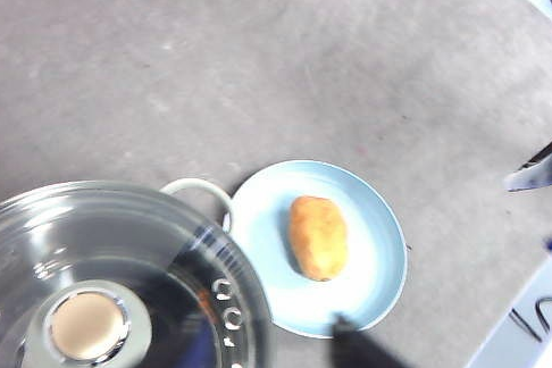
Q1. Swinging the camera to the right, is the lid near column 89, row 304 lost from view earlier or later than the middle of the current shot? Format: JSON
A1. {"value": "earlier"}

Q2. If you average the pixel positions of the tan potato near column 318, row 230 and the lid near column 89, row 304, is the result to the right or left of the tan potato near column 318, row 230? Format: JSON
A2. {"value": "left"}

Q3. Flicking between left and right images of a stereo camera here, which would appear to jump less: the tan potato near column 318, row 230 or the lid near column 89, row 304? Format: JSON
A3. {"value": "the tan potato"}

